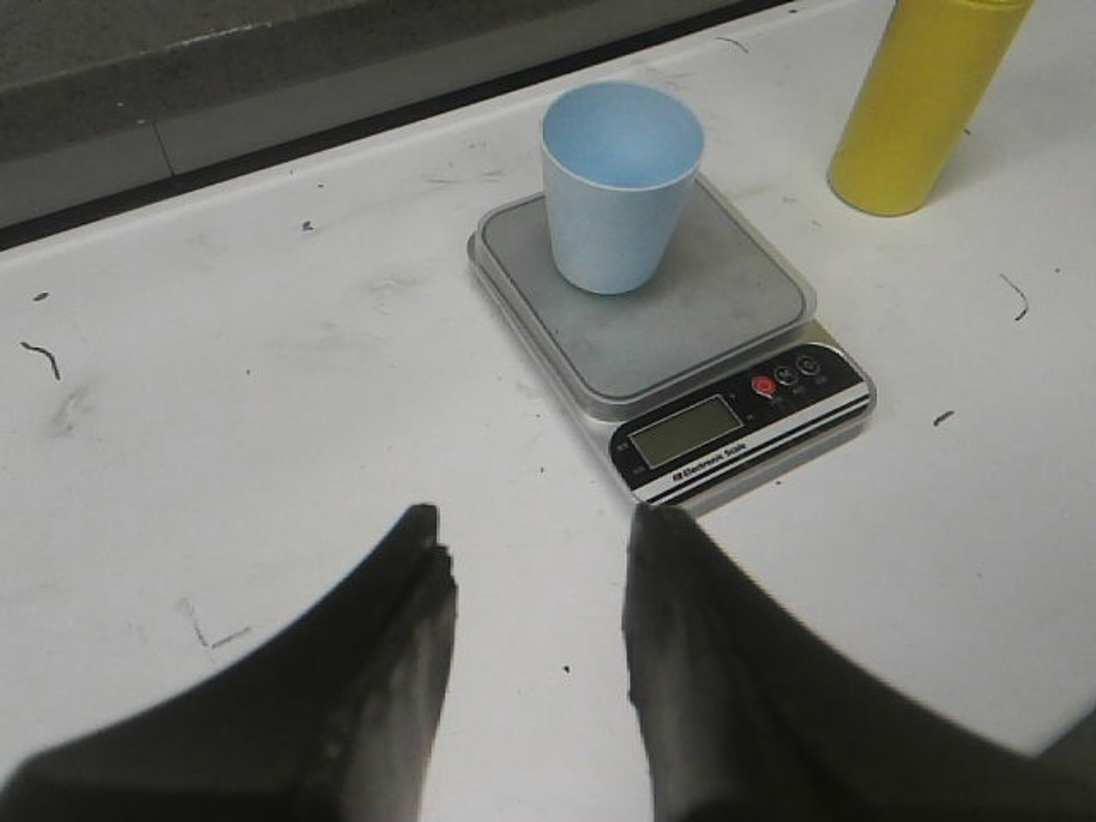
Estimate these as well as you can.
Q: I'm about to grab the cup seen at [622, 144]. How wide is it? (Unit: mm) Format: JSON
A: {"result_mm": 66}
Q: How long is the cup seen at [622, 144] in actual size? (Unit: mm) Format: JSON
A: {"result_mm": 100}
